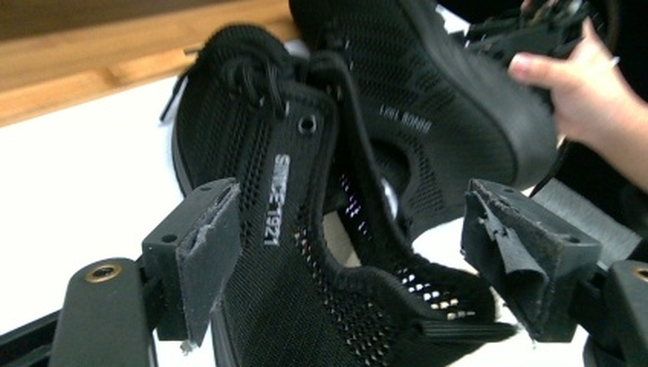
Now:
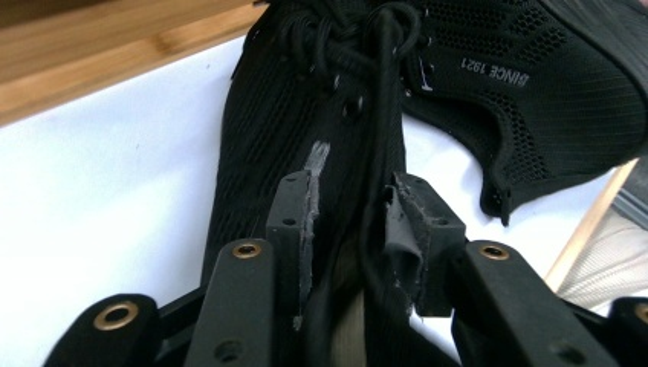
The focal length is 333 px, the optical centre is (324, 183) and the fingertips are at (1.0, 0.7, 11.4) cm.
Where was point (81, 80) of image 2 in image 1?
[26, 106]
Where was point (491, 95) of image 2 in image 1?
[404, 137]
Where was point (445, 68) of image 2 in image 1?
[368, 111]
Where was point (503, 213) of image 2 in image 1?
[408, 239]
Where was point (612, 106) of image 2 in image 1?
[490, 152]
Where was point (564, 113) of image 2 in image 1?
[457, 156]
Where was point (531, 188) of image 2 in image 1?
[431, 217]
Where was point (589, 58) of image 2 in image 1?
[472, 113]
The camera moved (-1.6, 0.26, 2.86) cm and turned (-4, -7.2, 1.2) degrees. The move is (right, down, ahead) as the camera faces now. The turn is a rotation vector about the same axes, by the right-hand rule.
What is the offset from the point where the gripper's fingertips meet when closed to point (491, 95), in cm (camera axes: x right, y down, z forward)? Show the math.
Match in image 1: (404, 137)
Lens distortion: small
Without the rotation = (404, 137) rotated by (4, 7.2, -1.2) degrees = (450, 108)
Shift in x = 450 - 491 = -41 px
Pixels from centre = 450 - 324 = 126 px
Depth = (focal length · move right - pixels from centre · move ahead) / shift = (333 · (-1.6) - 126 · 2.86) / (-41) = (-532.8 - 360.36) / (-41) = -893.16 / (-41) = 21.8 cm
Right of the camera = (x - centre x) · depth / focal length = (491 - 324) · 21.8 / 333 = 10.9 cm
Down from the camera = (y - centre y) · depth / focal length = (95 - 183) · 21.8 / 333 = -5.8 cm
Offset = (right, down, depth) - fingertips = (10.9, -5.8, 21.8) - (1.0, 0.7, 11.4) = (9.9, -6.5, 10.4) cm
Would closing now pinch that exact spot? no
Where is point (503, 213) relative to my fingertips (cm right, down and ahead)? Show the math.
Match in image 1: (408, 239)
Lens distortion: small
Without the rotation = (408, 239) rotated by (4, 7.2, -1.2) degrees = (454, 215)
Shift in x = 454 - 503 = -49 px
Pixels from centre = 454 - 324 = 130 px
Depth = (focal length · move right - pixels from centre · move ahead) / shift = (333 · (-1.6) - 130 · 2.86) / (-49) = (-532.8 - 371.8) / (-49) = -904.6 / (-49) = 18.5 cm
Right of the camera = (x - centre x) · depth / focal length = (503 - 324) · 18.5 / 333 = 9.9 cm
Down from the camera = (y - centre y) · depth / focal length = (213 - 183) · 18.5 / 333 = 1.7 cm
Offset = (right, down, depth) - fingertips = (9.9, 1.7, 18.5) - (1.0, 0.7, 11.4) = (8.9, 1.0, 7.1) cm
Would closing now pinch that exact spot? no
